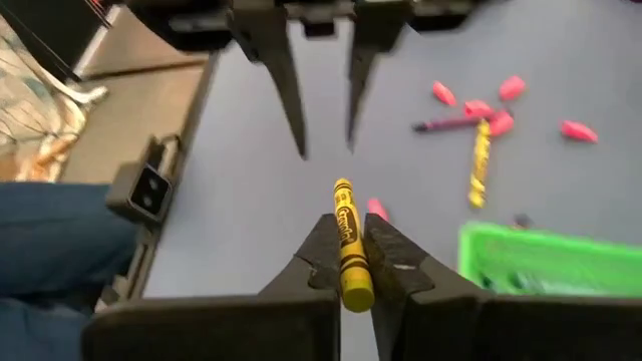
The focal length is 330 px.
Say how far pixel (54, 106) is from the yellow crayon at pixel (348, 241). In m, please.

2.194

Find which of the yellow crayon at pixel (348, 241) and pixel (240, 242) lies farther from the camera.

pixel (240, 242)

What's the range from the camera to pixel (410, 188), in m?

0.292

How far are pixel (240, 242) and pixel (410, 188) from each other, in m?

0.162

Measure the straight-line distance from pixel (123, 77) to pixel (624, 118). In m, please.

2.284

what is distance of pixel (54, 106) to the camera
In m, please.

1.716

